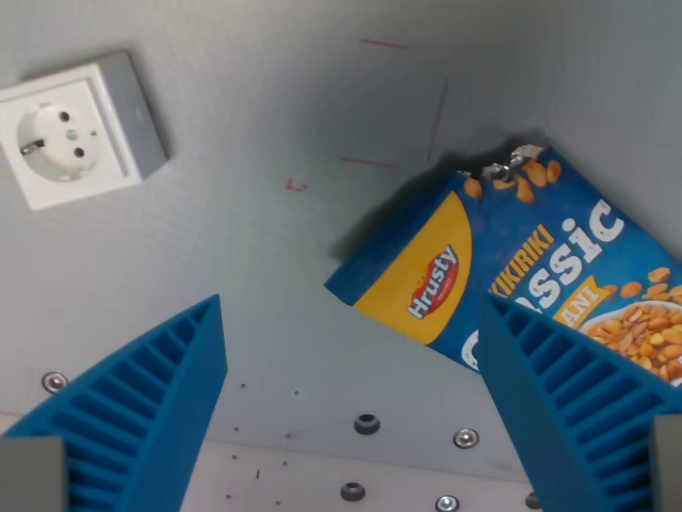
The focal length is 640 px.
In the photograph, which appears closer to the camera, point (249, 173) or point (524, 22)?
point (524, 22)

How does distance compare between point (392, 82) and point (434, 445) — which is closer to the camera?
point (392, 82)

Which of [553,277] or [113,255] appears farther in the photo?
[113,255]

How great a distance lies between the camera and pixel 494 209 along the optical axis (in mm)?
348

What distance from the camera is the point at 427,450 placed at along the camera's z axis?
45.4cm

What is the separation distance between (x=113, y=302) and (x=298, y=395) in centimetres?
13.5

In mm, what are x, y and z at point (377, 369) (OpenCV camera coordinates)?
(22, 71, 427)

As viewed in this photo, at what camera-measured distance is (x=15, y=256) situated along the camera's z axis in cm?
39.7

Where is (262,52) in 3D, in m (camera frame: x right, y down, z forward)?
(-0.044, -0.112, 0.345)

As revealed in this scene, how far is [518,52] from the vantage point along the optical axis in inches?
13.60

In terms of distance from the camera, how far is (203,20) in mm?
338

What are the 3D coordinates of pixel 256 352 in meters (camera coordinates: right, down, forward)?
(-0.058, 0.059, 0.423)

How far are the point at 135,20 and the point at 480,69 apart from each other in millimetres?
183

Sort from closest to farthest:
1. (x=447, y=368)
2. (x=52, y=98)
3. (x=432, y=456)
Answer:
(x=52, y=98) < (x=447, y=368) < (x=432, y=456)

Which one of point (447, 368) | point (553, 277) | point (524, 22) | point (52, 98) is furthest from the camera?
point (447, 368)

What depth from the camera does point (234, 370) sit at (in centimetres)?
42.9

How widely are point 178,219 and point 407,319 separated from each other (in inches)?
5.86

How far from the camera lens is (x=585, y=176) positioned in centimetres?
37.3

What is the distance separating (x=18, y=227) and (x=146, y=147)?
0.354ft

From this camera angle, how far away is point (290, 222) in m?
0.39

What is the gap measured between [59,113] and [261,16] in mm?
114

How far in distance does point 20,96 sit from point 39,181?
0.04 metres

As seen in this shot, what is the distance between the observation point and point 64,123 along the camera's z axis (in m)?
0.33
